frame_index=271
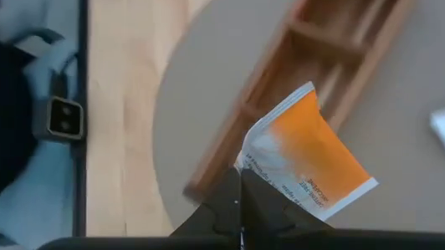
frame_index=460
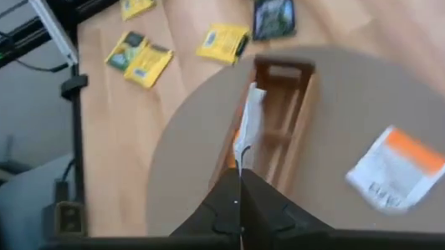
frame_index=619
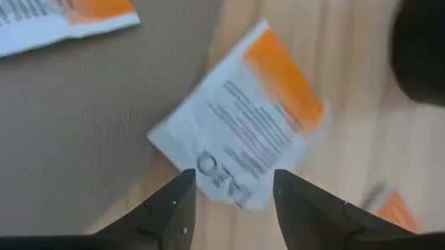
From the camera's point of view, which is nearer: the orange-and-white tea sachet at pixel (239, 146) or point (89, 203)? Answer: Point (89, 203).
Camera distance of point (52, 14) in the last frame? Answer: 0.096 metres.
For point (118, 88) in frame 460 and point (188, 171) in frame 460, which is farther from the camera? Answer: Point (118, 88) in frame 460.
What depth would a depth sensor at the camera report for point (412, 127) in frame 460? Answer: 0.300 metres.
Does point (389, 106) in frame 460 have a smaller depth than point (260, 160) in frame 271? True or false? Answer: False.
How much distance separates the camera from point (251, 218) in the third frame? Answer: 0.145 metres.
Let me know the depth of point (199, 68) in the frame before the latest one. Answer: 0.425 metres.
